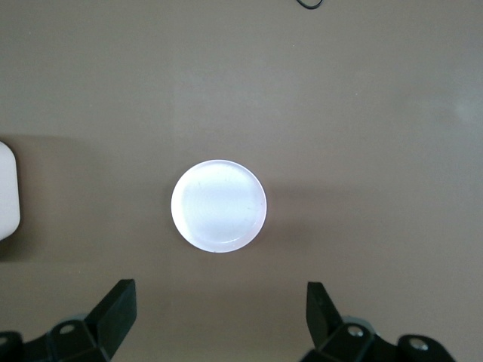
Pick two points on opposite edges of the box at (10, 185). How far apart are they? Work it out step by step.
Physical size: about 16.6 cm
Opposite edges: (10, 148), (10, 235)
Size in pixels = 235 - 148 = 87 px
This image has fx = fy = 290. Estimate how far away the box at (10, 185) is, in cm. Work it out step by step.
Distance from the camera = focal length * physical size / size in pixels = 290 * 16.6 / 87 = 55.3 cm
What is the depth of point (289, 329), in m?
0.625
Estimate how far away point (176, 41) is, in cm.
53.9
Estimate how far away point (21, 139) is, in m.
0.562
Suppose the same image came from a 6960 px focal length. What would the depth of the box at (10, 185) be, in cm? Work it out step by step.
Distance from the camera = focal length * physical size / size in pixels = 6960 * 16.6 / 87 = 1328.0 cm
